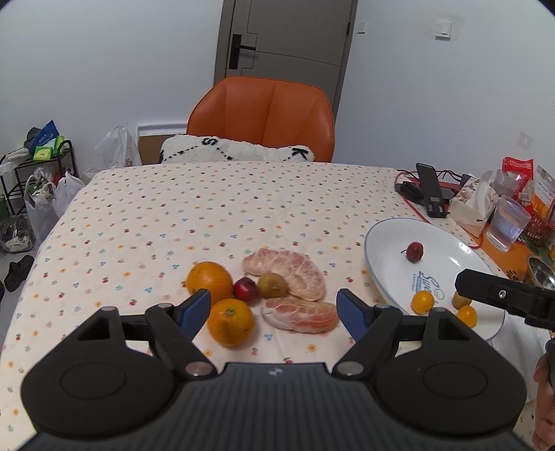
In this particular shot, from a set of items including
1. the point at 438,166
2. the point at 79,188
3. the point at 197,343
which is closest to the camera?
the point at 197,343

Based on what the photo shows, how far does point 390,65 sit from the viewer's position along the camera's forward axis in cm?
111.8

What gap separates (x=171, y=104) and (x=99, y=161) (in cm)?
64.7

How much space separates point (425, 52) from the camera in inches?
34.05

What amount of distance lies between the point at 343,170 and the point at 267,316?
427mm

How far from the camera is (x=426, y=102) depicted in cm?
95.8

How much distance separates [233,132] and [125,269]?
677 mm

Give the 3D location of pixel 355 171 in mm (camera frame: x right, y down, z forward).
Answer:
(183, -139, 562)

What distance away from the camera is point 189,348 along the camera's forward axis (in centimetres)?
6.9

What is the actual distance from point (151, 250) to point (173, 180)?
0.180m

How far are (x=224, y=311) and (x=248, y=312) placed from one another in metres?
0.019

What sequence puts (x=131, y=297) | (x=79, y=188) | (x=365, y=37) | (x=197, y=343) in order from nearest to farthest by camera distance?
(x=197, y=343) → (x=131, y=297) → (x=79, y=188) → (x=365, y=37)

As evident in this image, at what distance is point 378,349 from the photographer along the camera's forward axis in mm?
68

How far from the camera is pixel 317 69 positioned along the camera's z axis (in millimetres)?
1496

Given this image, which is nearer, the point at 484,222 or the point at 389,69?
the point at 484,222

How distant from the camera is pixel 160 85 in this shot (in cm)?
130.9

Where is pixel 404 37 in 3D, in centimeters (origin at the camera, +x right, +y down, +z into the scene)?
(69.0, -104.0, 95.4)

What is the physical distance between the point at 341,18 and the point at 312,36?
0.905ft

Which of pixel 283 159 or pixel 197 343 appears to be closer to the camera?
pixel 197 343

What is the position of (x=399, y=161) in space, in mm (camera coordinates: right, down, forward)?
(651, -371, 1209)

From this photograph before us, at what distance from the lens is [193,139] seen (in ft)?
2.411

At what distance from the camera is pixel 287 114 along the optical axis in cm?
77.1
